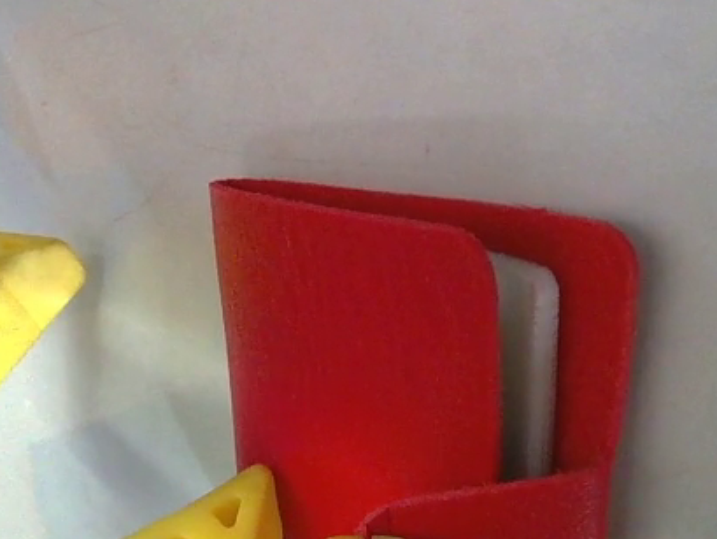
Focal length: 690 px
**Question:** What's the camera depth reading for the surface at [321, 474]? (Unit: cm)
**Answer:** around 12.2 cm

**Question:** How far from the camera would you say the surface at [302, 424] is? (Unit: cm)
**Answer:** around 12.5 cm

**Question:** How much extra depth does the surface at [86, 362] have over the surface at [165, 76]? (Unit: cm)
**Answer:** around 6.6 cm

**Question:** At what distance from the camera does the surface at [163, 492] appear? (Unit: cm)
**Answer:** around 20.2 cm

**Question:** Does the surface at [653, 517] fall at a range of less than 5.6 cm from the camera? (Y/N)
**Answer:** N

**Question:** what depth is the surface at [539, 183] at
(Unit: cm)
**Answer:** around 9.6 cm

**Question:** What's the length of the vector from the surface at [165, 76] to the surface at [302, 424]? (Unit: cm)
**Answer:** around 8.4 cm

